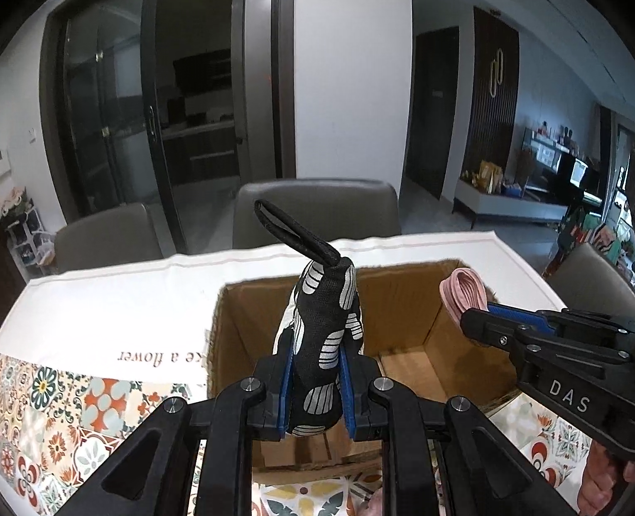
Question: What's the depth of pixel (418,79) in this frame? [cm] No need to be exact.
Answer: In camera coordinates, pixel (418,79) has a depth of 252 centimetres.

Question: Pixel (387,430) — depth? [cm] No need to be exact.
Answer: Looking through the camera, pixel (387,430) is about 6 centimetres away.

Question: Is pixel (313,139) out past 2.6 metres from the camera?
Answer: no

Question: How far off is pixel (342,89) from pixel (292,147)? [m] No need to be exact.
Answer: From pixel (292,147) to pixel (342,89) it is 0.38 metres.

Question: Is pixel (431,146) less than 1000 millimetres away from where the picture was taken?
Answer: no

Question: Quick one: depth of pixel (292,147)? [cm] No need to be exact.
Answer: The distance from the camera to pixel (292,147) is 116 centimetres.

